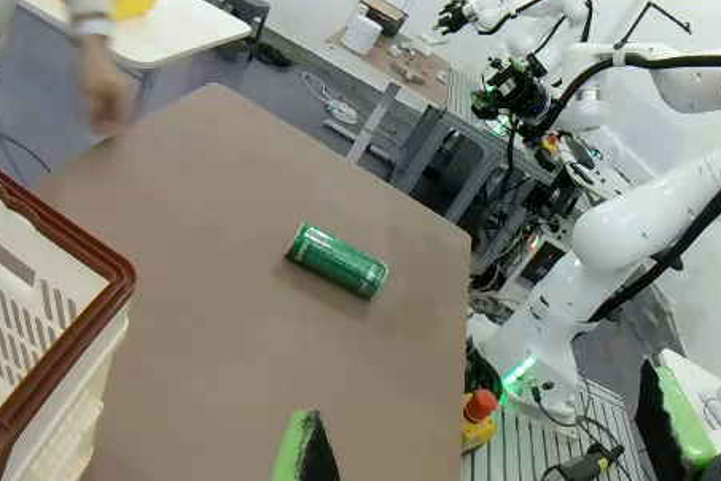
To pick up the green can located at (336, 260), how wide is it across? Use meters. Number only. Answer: 0.055
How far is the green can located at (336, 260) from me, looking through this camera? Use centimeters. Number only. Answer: 74.5
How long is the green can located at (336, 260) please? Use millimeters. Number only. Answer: 128
